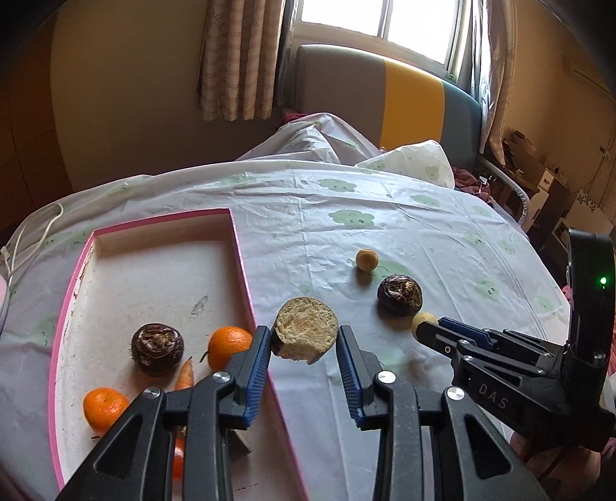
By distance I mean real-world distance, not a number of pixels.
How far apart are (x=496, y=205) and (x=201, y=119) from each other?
5.293 ft

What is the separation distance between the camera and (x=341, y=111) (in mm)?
820

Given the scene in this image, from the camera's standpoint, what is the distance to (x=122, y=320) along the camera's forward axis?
0.559 feet

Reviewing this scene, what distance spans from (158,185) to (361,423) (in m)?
0.397

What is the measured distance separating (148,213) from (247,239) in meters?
0.159

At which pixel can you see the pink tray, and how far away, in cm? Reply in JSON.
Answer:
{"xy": [186, 269], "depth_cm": 22.4}

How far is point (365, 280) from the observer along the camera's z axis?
0.818 feet

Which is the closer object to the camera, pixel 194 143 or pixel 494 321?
pixel 494 321

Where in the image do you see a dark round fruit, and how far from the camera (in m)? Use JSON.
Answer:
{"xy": [157, 348], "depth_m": 0.142}

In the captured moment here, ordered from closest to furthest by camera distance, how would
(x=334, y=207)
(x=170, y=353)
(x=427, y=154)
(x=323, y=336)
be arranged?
(x=323, y=336)
(x=170, y=353)
(x=334, y=207)
(x=427, y=154)

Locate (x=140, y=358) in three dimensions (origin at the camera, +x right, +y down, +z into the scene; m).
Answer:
(-0.118, 0.065, 0.133)

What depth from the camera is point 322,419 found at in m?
0.148

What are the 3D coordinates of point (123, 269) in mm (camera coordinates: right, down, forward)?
(-199, 0, 209)

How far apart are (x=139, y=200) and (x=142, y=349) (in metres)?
0.267

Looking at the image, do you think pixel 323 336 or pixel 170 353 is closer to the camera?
pixel 323 336

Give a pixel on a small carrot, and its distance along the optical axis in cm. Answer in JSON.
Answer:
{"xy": [184, 375], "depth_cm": 14.5}

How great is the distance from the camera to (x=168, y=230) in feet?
0.795

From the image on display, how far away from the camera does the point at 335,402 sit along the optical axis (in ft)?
0.519

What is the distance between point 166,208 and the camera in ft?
0.936

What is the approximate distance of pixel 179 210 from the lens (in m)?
0.288
